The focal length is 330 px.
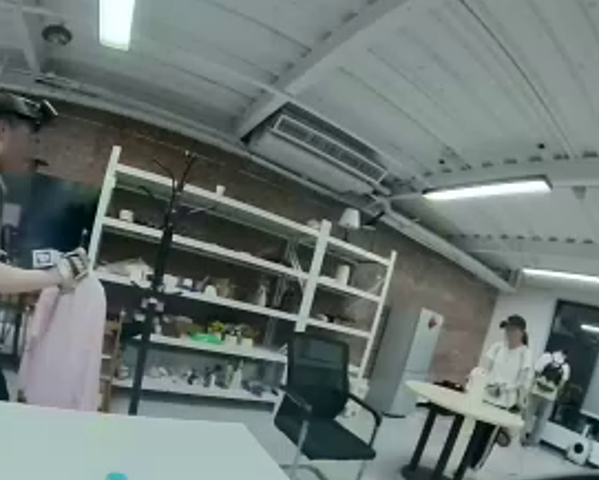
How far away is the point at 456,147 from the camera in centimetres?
336.5

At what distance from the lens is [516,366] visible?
2.818 m

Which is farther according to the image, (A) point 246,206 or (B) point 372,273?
(B) point 372,273

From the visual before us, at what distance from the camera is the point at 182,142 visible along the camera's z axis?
3.711 m

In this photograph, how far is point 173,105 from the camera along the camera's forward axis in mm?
3726

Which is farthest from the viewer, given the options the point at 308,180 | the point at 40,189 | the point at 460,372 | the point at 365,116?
the point at 460,372

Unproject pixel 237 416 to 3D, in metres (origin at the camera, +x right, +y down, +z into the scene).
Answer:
(-0.579, 1.663, 2.813)

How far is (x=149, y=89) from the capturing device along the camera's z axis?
3471 mm

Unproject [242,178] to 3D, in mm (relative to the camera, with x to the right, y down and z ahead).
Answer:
(-656, -736, 3994)

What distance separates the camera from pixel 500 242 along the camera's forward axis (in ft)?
16.247

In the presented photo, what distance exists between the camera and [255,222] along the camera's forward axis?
366.2cm

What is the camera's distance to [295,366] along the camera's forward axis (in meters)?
2.051

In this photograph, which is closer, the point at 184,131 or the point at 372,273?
the point at 184,131

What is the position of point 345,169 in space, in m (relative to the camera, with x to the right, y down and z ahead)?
(0.513, -0.792, 3.868)

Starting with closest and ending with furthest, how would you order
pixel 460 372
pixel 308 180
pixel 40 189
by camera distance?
pixel 40 189 → pixel 308 180 → pixel 460 372

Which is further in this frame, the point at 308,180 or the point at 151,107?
the point at 308,180

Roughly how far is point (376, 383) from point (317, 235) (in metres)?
2.515

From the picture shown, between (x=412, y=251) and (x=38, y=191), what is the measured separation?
4.674m

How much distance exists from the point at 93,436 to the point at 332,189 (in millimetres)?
4150

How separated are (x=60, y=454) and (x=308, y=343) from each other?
1.873 m

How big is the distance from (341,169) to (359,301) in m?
1.703

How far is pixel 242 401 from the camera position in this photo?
3.294m

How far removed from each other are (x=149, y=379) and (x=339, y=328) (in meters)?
2.143
